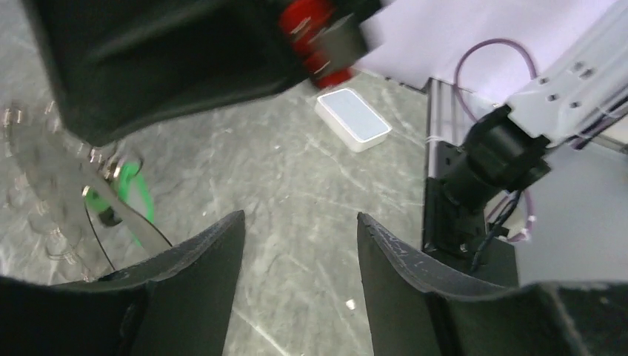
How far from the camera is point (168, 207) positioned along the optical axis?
342 mm

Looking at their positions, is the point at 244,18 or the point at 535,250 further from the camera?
the point at 535,250

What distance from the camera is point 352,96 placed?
0.504 m

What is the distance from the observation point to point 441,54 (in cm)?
59.6

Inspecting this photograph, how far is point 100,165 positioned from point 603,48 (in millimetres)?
499

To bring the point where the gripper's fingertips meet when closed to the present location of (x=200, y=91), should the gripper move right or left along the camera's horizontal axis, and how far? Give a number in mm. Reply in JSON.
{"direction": "left", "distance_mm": 24}

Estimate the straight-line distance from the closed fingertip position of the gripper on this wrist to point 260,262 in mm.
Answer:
199

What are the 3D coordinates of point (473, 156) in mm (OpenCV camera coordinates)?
(188, -28, 374)

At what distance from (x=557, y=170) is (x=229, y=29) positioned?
648 mm

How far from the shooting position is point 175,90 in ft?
0.289

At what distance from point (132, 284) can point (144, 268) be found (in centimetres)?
1.6

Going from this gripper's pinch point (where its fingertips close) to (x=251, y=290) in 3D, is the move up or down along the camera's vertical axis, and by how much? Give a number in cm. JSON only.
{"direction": "down", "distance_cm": 9.0}

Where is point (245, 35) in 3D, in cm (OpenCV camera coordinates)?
(-1.6, -3.3, 7.4)

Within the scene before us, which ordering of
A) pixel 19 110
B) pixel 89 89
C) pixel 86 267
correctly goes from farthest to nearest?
pixel 19 110, pixel 86 267, pixel 89 89

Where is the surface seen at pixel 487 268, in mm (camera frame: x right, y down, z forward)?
(214, 108, 388)

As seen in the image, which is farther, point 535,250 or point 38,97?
point 535,250

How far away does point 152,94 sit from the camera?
0.089 m

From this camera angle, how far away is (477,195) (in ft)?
1.326

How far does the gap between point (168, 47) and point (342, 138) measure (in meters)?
0.398

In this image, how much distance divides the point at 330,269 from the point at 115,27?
307 millimetres

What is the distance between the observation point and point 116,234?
312 mm

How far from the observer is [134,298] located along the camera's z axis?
5.8 centimetres

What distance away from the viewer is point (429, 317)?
5.7 centimetres

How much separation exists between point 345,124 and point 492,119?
188 mm

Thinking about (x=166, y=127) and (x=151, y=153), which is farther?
(x=166, y=127)

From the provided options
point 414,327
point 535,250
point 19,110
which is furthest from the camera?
point 535,250

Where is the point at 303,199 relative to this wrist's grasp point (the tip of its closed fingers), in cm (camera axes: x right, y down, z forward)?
(-0.6, 0.6, 24.1)
